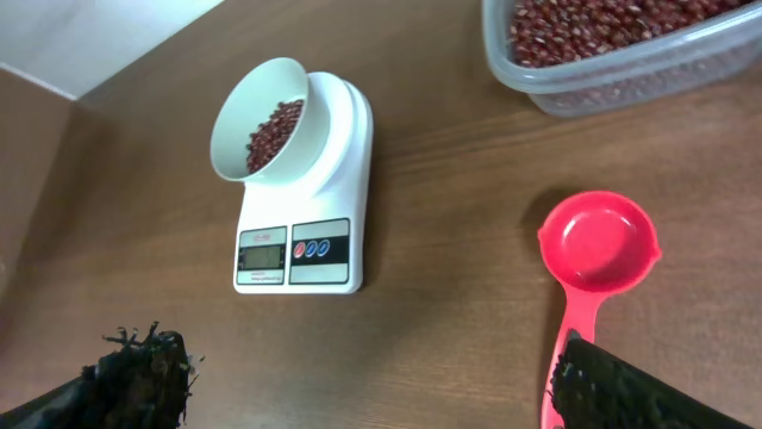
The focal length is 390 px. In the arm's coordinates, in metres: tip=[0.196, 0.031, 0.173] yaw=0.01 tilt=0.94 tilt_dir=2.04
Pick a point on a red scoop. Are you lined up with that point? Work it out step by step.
Red scoop: at (599, 246)
Spot straight below the gripper: (532, 364)
Error right in the picture: about 0.051 m
Error up in the picture: about 0.065 m
Picture right, in the arm's axes = (cos(yaw), sin(yaw)) = (cos(0.01), sin(0.01)) = (1.000, 0.010)
Picture up, in the arm's axes = (-sin(yaw), cos(yaw)) = (-0.010, 1.000)
Move = error right * picture right + error up * picture up = 0.051 * (1.000, 0.010) + 0.065 * (-0.010, 1.000) = (0.050, 0.066) m
Goal = tip + move = (0.196, 0.031) + (0.050, 0.066) = (0.246, 0.097) m
Length of the move = sqrt(0.050^2 + 0.066^2) = 0.083 m
Lined up (within 0.02 m)? 0.083 >= 0.02, so no
